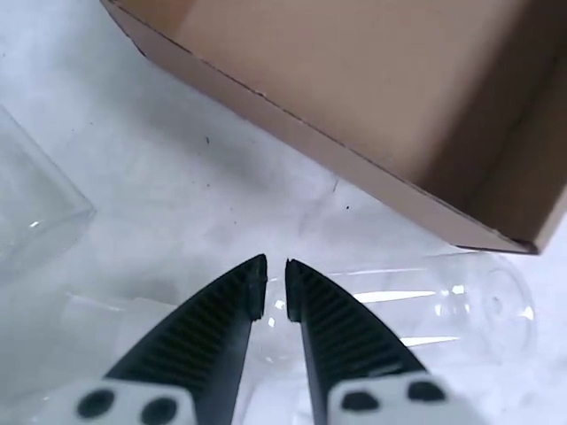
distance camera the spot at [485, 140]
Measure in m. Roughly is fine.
Approximately 0.18 m.
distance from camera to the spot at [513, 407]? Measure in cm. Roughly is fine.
Looks like 17 cm.
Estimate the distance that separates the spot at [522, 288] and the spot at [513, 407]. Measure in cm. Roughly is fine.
That's roughly 5 cm.
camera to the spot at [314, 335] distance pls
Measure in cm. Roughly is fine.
The depth is 10 cm.
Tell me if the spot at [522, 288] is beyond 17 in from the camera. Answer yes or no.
no
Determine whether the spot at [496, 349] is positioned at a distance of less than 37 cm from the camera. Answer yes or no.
yes
